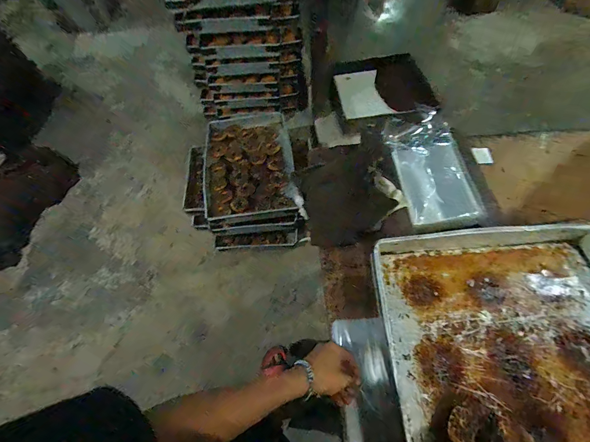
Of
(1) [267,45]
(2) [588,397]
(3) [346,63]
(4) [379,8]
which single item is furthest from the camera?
(4) [379,8]

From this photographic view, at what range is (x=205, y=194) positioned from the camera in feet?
4.331

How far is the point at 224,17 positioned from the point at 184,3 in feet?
0.593

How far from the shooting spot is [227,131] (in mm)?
1533

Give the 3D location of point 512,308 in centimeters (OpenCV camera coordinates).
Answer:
(37.5, 15.1, 51.1)

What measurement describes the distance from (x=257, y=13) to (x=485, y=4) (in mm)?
1719

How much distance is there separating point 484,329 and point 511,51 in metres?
2.381

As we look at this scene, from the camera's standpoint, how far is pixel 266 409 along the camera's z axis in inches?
16.11

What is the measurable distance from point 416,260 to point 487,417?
25.2 cm

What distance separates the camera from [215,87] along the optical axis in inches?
66.18

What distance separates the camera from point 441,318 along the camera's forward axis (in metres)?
0.509

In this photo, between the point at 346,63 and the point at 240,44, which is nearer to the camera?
the point at 240,44

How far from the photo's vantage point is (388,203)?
614mm

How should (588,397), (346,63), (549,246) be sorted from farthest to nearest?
(346,63) > (549,246) > (588,397)

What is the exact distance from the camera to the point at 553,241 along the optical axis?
549mm

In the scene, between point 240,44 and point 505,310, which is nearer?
point 505,310

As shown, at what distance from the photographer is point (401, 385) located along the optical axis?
461mm

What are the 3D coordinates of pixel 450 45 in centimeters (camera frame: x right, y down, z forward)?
(115.1, -130.6, 219.4)

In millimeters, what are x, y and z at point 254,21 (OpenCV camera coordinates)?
(-195, -954, 1409)

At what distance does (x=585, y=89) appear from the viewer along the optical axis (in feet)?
6.487

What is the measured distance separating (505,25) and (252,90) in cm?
182.2

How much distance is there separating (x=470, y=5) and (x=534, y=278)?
7.804 feet

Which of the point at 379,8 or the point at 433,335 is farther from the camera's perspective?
the point at 379,8
